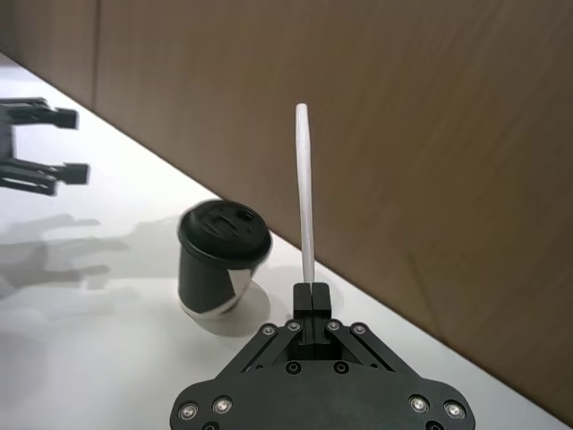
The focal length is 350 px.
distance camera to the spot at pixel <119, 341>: 12.4 inches.
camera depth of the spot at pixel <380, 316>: 18.0 inches.
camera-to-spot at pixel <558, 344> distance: 15.1 inches.
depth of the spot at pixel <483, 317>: 16.4 inches.
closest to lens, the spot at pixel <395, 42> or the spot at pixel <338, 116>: The spot at pixel <395, 42>.
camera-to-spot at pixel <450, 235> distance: 15.9 inches.
